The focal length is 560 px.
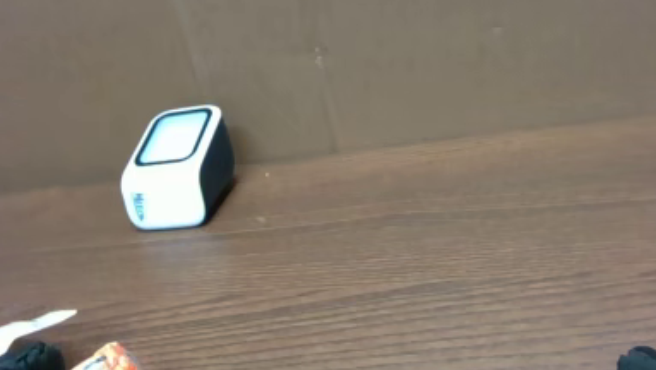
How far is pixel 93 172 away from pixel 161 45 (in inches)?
8.78

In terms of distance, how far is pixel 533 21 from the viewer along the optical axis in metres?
0.55

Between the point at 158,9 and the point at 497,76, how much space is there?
0.39 metres

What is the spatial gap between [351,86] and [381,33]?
69 millimetres

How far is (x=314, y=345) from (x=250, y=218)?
0.691 ft

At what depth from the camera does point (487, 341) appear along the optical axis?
345 millimetres

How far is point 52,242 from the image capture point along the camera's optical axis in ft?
2.01

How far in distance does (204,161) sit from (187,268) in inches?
4.53

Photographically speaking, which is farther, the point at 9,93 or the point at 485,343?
the point at 9,93

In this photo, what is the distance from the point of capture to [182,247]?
0.54m

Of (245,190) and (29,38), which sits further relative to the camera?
(29,38)

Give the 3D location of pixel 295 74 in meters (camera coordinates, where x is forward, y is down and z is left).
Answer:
(0.634, -0.126, 0.036)

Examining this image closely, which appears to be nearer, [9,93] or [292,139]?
[292,139]

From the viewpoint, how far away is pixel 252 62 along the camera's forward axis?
0.64m

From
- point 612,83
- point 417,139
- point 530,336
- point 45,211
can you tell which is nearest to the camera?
point 530,336

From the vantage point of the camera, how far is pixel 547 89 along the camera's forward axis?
1.907 feet

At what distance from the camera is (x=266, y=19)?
2.000 feet

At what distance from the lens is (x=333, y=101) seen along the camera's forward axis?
641mm

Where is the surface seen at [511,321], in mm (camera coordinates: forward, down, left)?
(355, 88, -118)

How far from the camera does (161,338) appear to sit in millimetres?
422

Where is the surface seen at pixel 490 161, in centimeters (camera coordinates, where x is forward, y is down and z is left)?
(55.5, -2.3, -16.5)

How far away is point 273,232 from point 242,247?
0.107 ft

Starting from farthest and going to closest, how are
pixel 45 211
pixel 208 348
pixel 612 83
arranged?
1. pixel 45 211
2. pixel 612 83
3. pixel 208 348
